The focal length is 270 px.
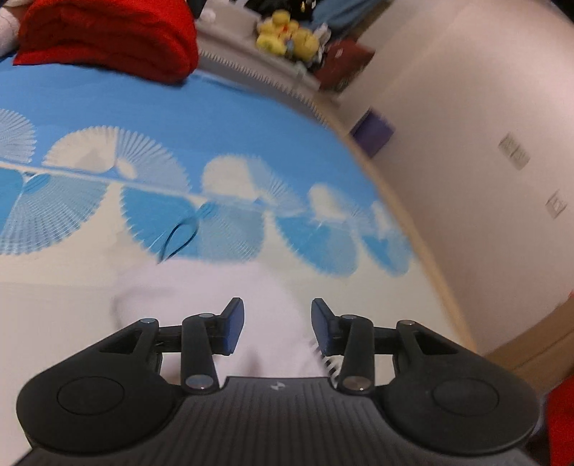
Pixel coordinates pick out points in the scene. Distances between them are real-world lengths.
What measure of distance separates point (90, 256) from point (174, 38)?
607 mm

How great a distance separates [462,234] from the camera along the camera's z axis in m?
1.018

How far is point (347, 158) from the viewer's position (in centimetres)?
107.2

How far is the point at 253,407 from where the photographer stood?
0.053m

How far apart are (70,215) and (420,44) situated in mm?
1769

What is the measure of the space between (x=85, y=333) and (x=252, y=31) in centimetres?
186.0

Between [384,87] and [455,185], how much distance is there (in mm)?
722

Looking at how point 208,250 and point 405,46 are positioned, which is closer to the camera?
point 208,250

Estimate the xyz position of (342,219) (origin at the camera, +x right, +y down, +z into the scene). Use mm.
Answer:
(174, -63, 702)

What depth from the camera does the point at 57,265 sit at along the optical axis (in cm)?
22.5

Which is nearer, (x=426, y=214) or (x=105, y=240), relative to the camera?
(x=105, y=240)

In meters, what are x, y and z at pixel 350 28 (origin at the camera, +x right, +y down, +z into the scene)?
(0.527, -1.577, 1.405)

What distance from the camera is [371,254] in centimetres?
67.6

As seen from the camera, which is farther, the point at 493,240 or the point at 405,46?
the point at 405,46

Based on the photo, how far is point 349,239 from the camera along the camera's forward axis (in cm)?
65.8

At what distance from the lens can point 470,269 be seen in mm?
979

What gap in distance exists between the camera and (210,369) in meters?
0.065
